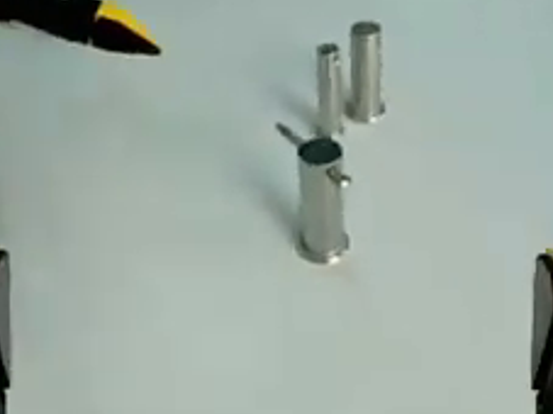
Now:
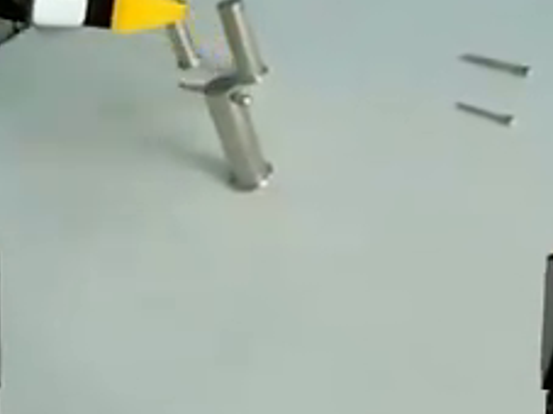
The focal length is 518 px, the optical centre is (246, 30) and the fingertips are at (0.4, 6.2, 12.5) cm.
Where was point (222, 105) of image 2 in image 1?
[314, 174]
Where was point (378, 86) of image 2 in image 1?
[496, 176]
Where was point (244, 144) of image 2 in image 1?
[328, 218]
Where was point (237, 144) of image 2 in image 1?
[320, 216]
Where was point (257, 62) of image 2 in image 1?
[375, 101]
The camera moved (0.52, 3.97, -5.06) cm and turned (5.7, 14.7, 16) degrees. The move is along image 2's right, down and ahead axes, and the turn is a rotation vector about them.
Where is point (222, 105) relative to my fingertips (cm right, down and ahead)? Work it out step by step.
Match in image 1: (314, 174)
Lens distortion: small
With the camera's turn undone = (314, 174) rotated by (-5.7, -14.7, -16) degrees = (227, 222)
Shift in y = 222 - 105 = 117 px
Pixels from centre = 222 - 30 = 192 px
Depth = (focal length · move down - pixels from centre · move ahead) / shift = (518 · 3.97 - 192 · (-5.06)) / 117 = (2056.46 - (-971.52)) / 117 = 3027.98 / 117 = 25.9 cm
Right of the camera = (x - centre x) · depth / focal length = (222 - 246) · 25.9 / 518 = -1.2 cm
Down from the camera = (y - centre y) · depth / focal length = (105 - 30) · 25.9 / 518 = 3.8 cm
From the fingertips = (right, down, depth) - fingertips = (-1.2, 3.8, 25.9) - (0.4, 6.2, 12.5) = (-1.6, -2.4, 13.4) cm
Is that point where the fingertips would close? no
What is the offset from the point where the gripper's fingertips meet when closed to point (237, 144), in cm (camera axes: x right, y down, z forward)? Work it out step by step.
Match in image 1: (320, 216)
Lens distortion: small
With the camera's turn undone = (320, 216) rotated by (-5.7, -14.7, -16) degrees = (245, 262)
Shift in y = 262 - 144 = 118 px
Pixels from centre = 262 - 30 = 232 px
Depth = (focal length · move down - pixels from centre · move ahead) / shift = (518 · 3.97 - 232 · (-5.06)) / 118 = (2056.46 - (-1173.92)) / 118 = 3230.38 / 118 = 27.4 cm
Right of the camera ≈ -0.5 cm
Down from the camera ≈ 6.2 cm
From the fingertips = (right, down, depth) - fingertips = (-0.5, 6.2, 27.4) - (0.4, 6.2, 12.5) = (-0.9, 0.0, 14.9) cm
Is that point where the fingertips would close? no
